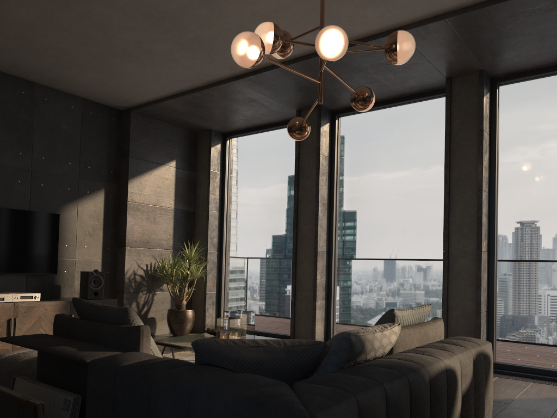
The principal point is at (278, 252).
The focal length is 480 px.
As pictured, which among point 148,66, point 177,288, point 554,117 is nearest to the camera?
point 554,117

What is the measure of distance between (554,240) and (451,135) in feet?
4.71

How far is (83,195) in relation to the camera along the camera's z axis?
605cm

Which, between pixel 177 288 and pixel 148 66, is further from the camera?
pixel 177 288

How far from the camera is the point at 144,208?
258 inches

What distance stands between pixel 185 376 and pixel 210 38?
11.9ft

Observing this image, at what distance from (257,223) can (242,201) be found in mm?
443

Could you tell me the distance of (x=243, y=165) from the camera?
7.09 meters

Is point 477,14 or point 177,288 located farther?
point 177,288

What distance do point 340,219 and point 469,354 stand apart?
369 cm

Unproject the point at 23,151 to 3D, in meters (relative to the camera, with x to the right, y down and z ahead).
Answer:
(-2.91, -1.16, 5.47)

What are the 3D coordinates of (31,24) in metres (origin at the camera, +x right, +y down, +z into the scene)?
(-2.17, -2.01, 4.22)

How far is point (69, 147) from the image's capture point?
19.4 ft

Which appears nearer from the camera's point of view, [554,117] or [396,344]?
[396,344]

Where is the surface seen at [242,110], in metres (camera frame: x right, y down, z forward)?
(-0.47, -1.84, 6.21)

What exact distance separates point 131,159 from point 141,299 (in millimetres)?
1884

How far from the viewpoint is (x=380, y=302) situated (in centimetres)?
566

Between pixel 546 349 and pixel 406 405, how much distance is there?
3.53m

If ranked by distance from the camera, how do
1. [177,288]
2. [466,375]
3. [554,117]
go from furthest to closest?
[177,288] → [554,117] → [466,375]

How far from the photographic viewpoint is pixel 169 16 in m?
4.01

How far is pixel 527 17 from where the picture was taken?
3785 mm

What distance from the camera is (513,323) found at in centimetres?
478

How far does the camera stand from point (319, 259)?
5.91 metres
